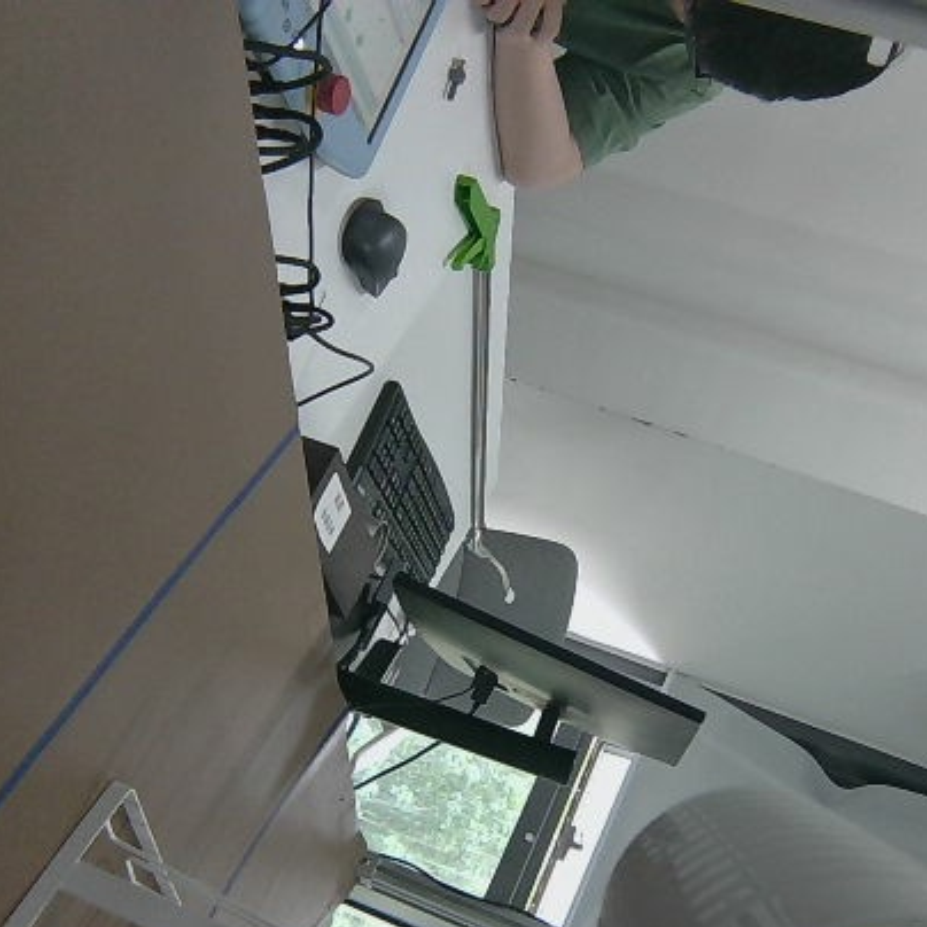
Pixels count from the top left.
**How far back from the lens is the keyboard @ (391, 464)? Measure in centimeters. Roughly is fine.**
Approximately 124 centimeters.

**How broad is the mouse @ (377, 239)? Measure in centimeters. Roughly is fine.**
Around 7 centimeters across.

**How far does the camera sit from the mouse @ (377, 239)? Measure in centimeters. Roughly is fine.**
Depth: 97 centimeters.

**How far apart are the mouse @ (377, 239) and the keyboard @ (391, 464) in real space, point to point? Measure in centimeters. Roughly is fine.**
My estimate is 32 centimeters.

